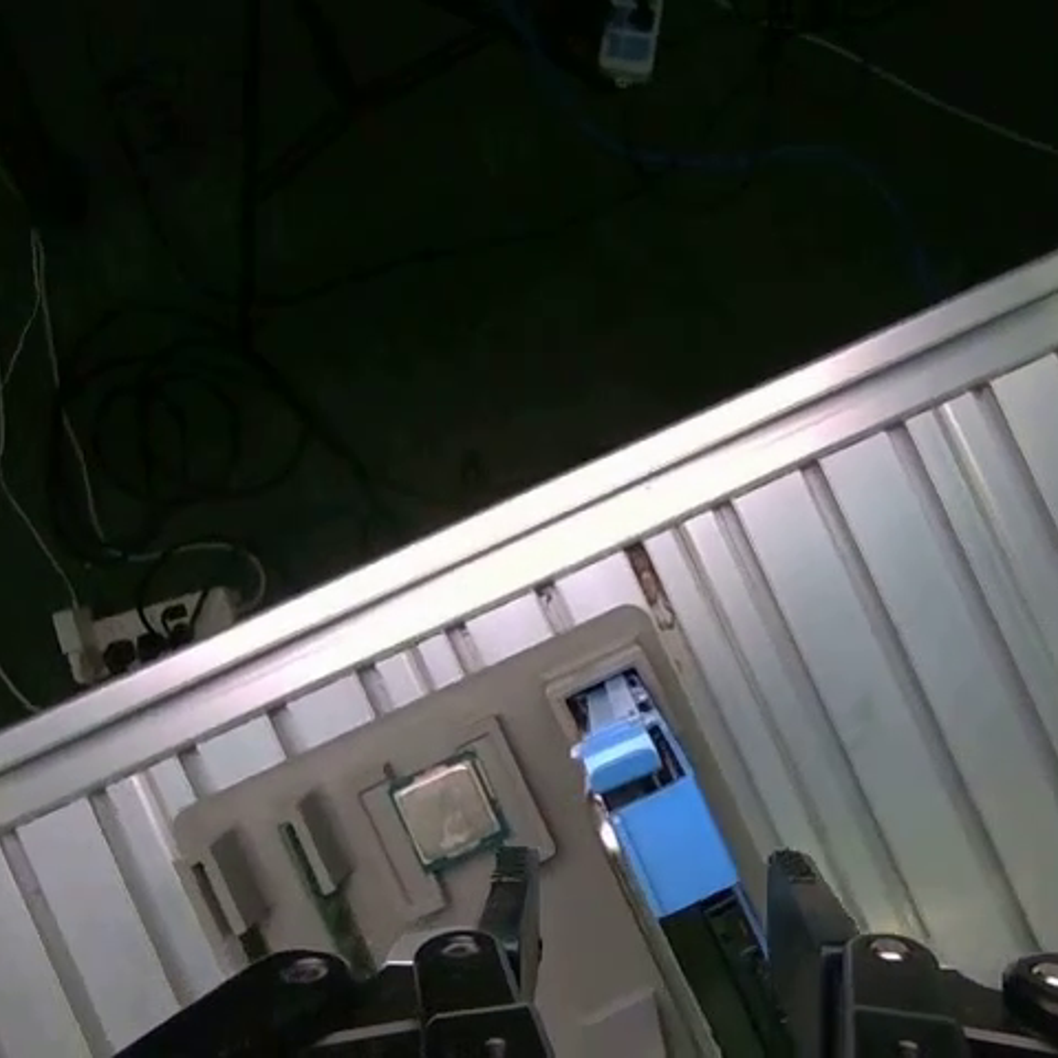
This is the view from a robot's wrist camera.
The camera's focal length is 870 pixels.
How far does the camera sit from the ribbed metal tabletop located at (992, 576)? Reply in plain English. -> The ribbed metal tabletop located at (992, 576) sits 361 millimetres from the camera.
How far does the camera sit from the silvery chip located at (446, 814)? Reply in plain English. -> The silvery chip located at (446, 814) sits 332 millimetres from the camera.
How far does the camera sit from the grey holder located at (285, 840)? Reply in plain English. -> The grey holder located at (285, 840) sits 317 millimetres from the camera.
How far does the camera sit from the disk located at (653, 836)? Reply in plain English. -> The disk located at (653, 836) sits 196 millimetres from the camera.
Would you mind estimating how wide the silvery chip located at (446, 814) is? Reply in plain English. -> For the silvery chip located at (446, 814), the width is 35 millimetres.
